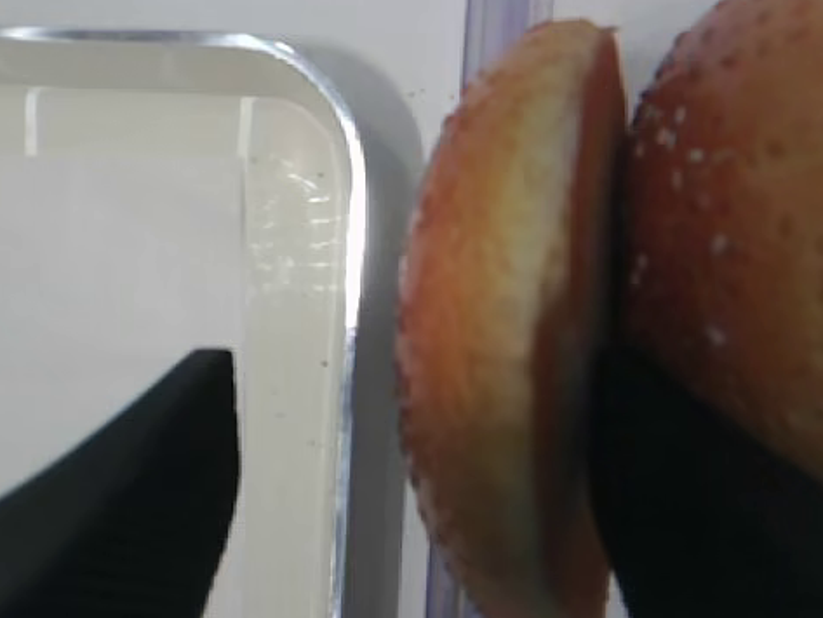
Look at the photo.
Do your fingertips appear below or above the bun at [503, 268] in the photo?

below

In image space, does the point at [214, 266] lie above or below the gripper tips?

above

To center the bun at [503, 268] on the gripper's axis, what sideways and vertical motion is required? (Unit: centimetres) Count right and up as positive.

[1.0, 3.0]

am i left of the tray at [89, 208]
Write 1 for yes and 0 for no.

0

